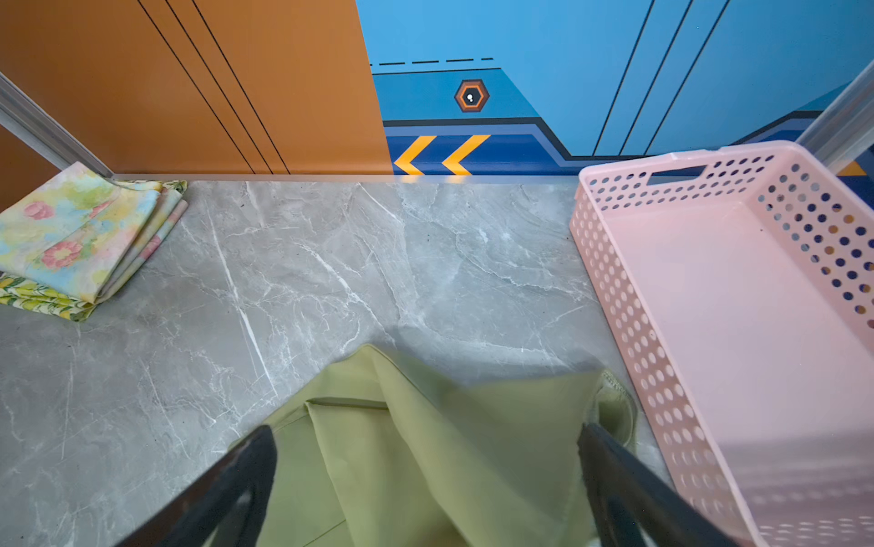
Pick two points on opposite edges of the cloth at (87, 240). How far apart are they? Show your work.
Actual span: about 23.7 cm
Endpoints: (74, 320), (99, 176)
Span in pixels = sqrt((99 - 74)^2 + (320 - 176)^2) = 146 px
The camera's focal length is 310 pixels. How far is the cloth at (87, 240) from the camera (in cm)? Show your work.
Distance = focal length * actual span / span in pixels = 310 * 23.7 / 146 = 50.3 cm
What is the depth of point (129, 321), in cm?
42.4
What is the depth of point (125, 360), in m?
0.395
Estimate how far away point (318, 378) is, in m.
0.350
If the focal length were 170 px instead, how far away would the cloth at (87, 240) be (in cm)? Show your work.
Distance = focal length * actual span / span in pixels = 170 * 23.7 / 146 = 27.6 cm
